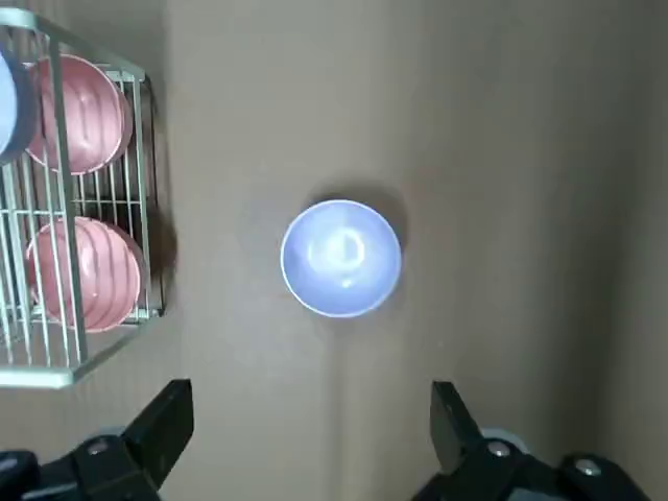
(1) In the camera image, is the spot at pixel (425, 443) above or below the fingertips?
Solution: The spot at pixel (425, 443) appears below the fingertips in the camera image.
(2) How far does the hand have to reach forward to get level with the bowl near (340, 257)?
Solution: Roughly 35.7 centimeters.
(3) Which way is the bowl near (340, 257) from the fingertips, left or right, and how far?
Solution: For the bowl near (340, 257): 0.8 centimeters to the right.
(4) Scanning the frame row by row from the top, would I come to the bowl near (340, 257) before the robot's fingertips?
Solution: Yes.
